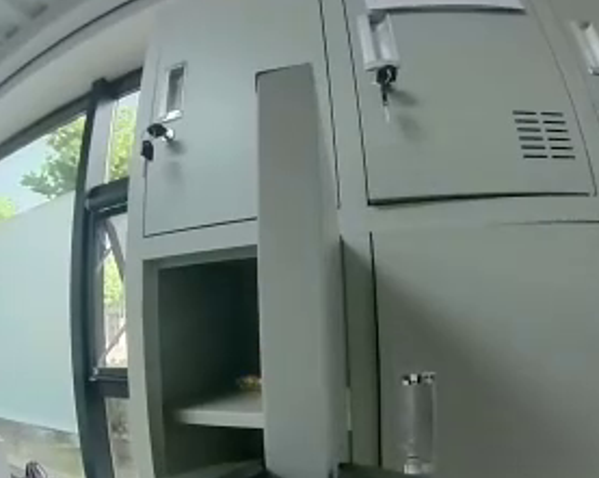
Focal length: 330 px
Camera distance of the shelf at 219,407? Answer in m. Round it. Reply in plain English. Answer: Relative to the camera, the shelf at 219,407 sits at a depth of 0.40 metres.
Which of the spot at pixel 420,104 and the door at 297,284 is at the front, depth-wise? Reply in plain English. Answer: The nearer to the camera, of the spot at pixel 420,104 and the door at 297,284, is the door at 297,284.
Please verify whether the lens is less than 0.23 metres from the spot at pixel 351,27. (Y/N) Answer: N
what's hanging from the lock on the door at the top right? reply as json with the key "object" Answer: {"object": "key"}
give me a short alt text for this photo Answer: metal lockers beside a window, one open
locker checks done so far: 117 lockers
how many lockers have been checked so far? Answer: 117 lockers
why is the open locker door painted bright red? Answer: it's not red, it's grey
